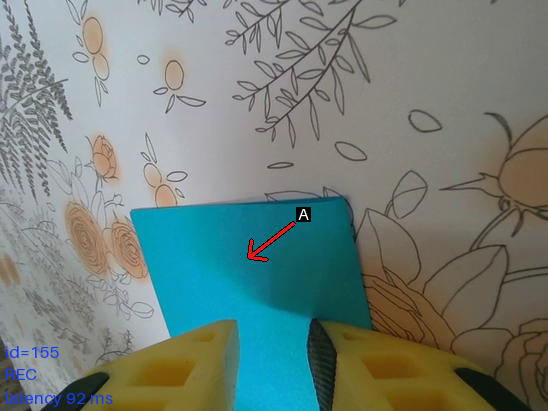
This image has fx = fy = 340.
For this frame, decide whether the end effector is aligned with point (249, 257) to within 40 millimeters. Yes
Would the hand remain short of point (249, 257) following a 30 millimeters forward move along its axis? No
